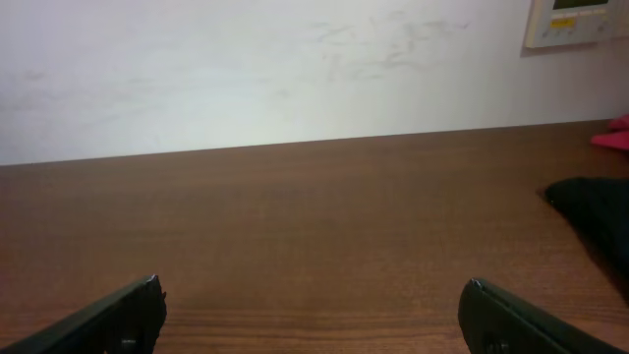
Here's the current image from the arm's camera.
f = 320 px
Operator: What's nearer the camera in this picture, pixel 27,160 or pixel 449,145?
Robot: pixel 449,145
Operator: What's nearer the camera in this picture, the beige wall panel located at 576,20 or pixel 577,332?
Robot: pixel 577,332
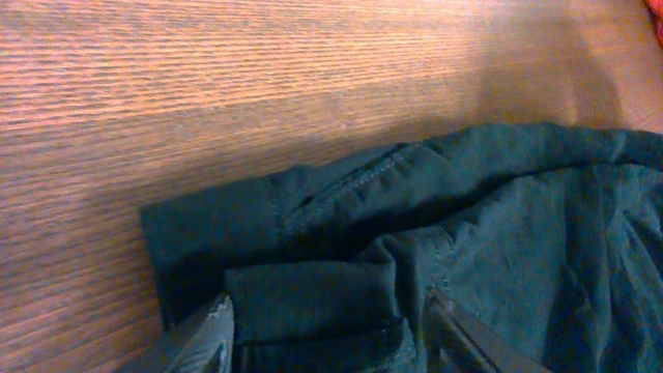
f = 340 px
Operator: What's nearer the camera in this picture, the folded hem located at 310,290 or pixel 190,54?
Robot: folded hem located at 310,290
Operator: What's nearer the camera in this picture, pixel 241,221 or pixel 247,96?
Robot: pixel 241,221
